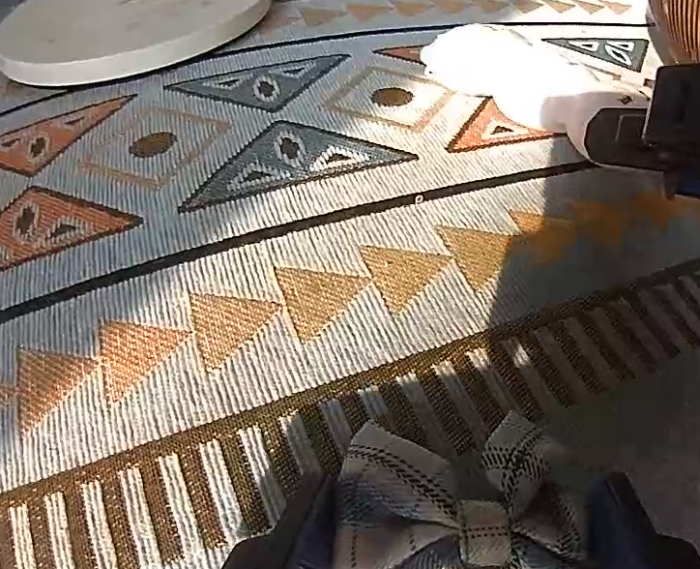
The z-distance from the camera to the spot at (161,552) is 118 mm.
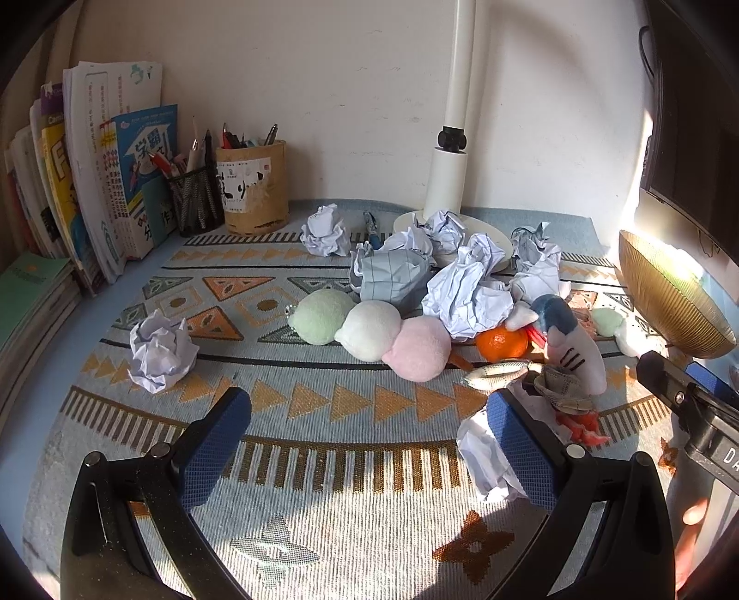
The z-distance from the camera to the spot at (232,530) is 100 mm.
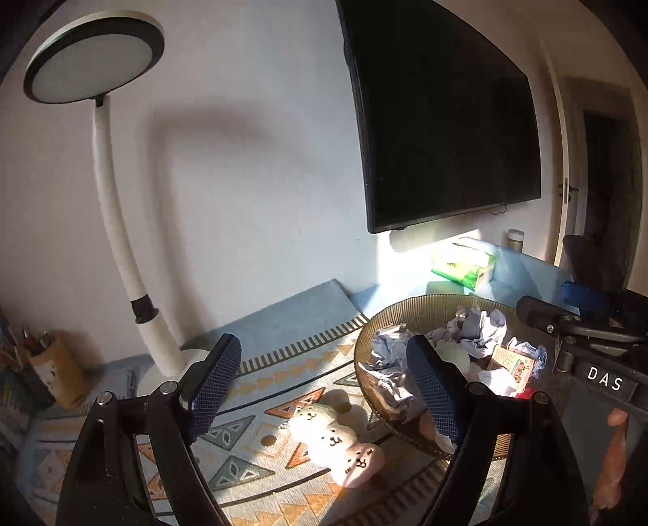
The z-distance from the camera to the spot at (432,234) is 579 mm.
